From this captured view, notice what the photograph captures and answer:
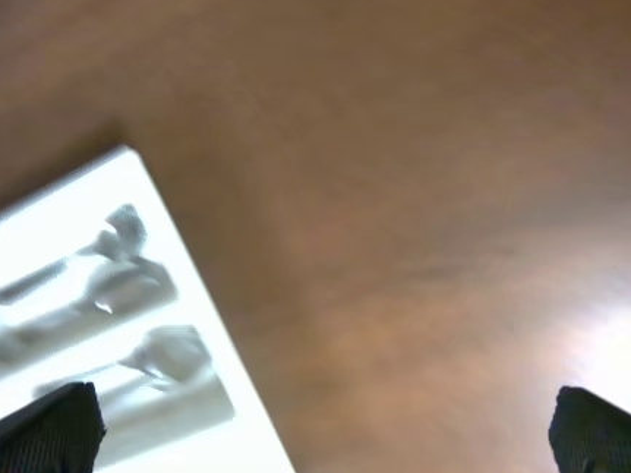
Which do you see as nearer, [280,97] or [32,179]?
[280,97]

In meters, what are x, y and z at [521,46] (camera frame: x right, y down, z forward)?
(0.148, -0.136, 0.336)

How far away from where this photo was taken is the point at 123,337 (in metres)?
0.407

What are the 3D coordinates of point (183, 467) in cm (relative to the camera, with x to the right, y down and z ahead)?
(-11.8, 20.7, 42.6)

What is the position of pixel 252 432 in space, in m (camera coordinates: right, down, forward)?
(-0.052, 0.161, 0.391)

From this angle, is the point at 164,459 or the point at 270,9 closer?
the point at 270,9

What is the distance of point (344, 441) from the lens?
15.78 inches

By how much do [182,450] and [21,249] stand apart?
0.227m

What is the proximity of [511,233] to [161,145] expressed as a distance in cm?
28.6

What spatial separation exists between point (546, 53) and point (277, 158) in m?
0.211

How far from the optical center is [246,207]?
0.386 meters

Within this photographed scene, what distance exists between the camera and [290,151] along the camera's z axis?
0.374 meters

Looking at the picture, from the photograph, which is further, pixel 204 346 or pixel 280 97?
pixel 204 346

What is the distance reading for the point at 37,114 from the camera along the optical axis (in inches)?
15.98

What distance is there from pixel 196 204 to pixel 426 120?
0.638 ft

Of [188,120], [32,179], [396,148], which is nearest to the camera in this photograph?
[396,148]

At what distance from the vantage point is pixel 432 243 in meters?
0.366

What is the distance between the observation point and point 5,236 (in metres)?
0.374

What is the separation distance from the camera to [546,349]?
36.3cm

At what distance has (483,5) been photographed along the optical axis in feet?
1.103

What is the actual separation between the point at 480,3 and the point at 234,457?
1.355 ft

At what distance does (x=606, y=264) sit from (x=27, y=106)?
485 mm

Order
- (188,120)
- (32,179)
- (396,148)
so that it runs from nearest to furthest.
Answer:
(396,148) → (188,120) → (32,179)
